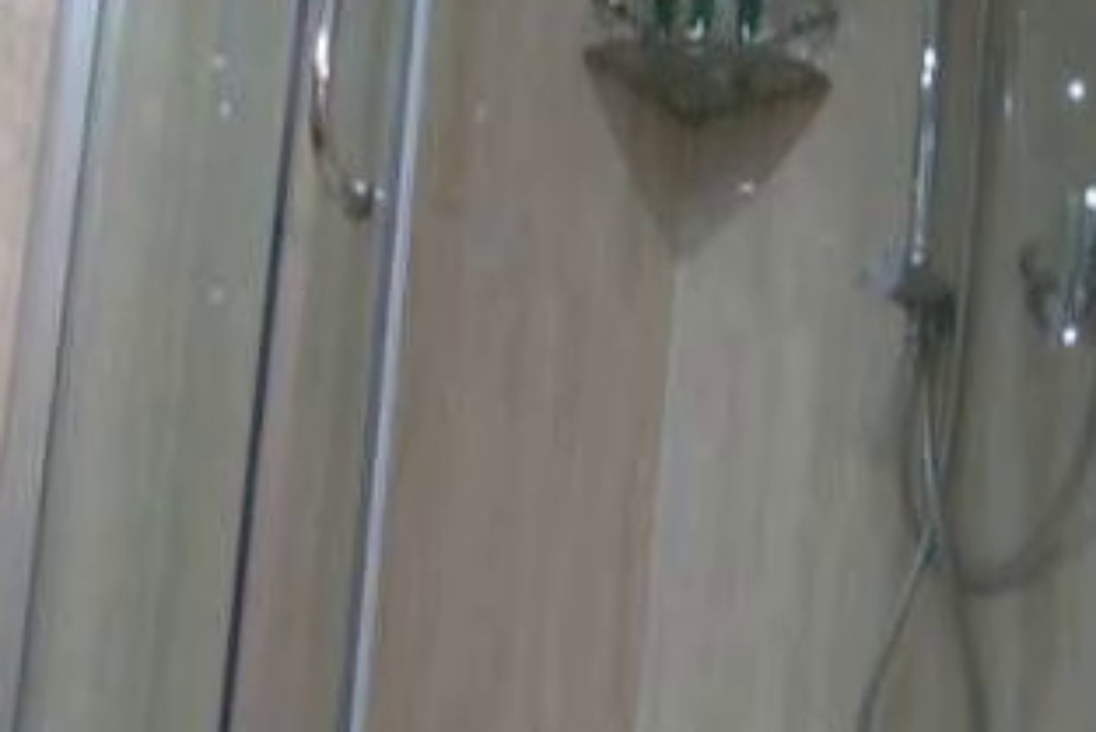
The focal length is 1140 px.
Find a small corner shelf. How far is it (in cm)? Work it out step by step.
Location: (709, 29)
Endpoints: (600, 38), (828, 38)
Span in the image = 828 − 600 = 228 px
Actual span ≈ 27.5 cm
Distance = focal length × actual span / span in the image = 1140 × 27.5 / 228 = 137.5 cm
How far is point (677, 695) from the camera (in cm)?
143.3
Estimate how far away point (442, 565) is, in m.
1.30
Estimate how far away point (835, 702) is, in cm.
127.1
